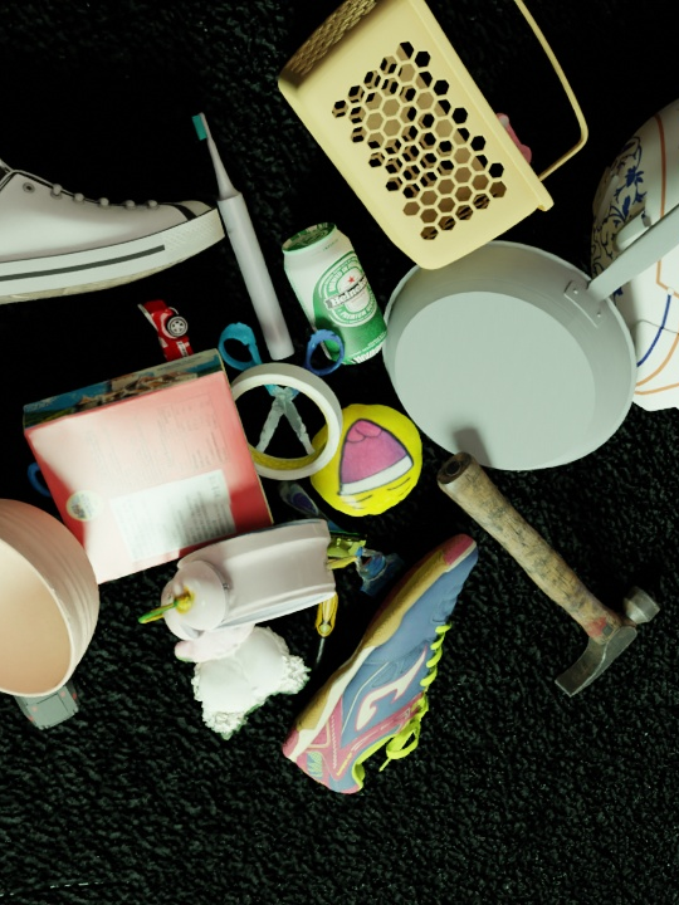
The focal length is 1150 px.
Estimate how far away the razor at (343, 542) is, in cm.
95.2
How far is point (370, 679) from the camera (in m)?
0.929
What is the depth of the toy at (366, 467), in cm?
92.8
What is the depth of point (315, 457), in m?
0.866
